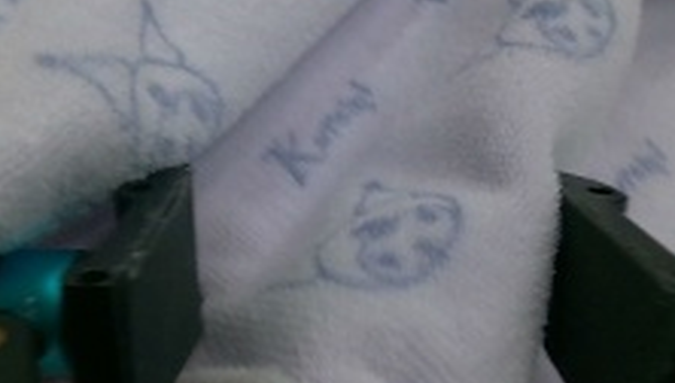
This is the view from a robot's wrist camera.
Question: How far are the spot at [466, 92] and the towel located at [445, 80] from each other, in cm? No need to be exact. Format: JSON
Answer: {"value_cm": 1}

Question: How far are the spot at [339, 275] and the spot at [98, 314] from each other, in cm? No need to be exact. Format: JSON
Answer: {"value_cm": 3}

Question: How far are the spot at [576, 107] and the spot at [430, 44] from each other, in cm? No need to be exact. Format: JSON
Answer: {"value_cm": 3}

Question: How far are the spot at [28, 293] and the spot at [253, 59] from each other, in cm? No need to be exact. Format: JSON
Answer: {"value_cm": 4}

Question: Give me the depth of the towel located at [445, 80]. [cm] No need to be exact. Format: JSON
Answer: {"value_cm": 11}

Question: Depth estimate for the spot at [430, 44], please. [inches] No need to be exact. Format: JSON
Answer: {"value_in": 5}

